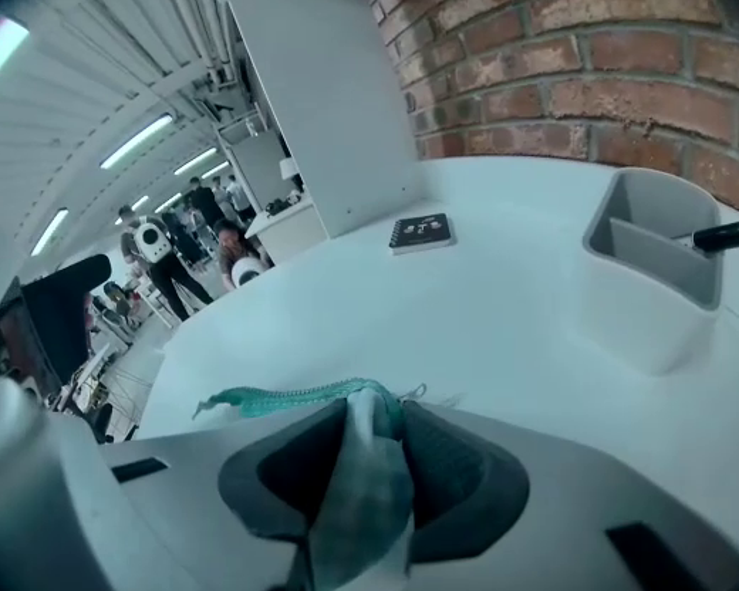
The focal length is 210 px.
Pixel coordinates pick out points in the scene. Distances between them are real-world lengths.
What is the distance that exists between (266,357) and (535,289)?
0.834ft

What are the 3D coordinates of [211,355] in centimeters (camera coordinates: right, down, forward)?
(-20.6, 7.8, 23.7)

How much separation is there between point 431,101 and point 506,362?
501 millimetres

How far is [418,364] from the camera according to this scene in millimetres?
139

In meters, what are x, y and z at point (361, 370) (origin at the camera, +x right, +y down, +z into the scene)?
(-0.006, 0.055, 0.152)

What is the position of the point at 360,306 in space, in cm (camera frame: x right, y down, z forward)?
(-0.9, 1.1, 21.1)

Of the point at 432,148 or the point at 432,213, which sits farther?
the point at 432,148

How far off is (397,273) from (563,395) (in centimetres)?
18.4

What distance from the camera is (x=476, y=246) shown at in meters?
0.221

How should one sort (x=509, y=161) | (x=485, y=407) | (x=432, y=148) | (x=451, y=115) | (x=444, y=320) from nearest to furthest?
(x=485, y=407), (x=444, y=320), (x=509, y=161), (x=451, y=115), (x=432, y=148)

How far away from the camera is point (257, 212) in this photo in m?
2.184

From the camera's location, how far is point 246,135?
2.115 m

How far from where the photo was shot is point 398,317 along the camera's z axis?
181 millimetres

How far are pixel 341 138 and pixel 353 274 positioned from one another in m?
0.260

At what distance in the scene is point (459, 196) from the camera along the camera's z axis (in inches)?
12.90

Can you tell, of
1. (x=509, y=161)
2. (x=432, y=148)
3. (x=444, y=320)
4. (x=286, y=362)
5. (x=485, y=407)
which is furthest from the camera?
(x=432, y=148)

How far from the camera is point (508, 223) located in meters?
0.236

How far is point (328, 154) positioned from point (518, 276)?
35.0 cm

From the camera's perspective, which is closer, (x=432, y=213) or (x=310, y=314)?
(x=310, y=314)

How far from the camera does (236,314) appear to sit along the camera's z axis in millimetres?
297

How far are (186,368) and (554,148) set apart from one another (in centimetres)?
59.7

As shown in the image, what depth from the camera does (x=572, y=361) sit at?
9.7cm

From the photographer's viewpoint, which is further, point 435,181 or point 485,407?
point 435,181
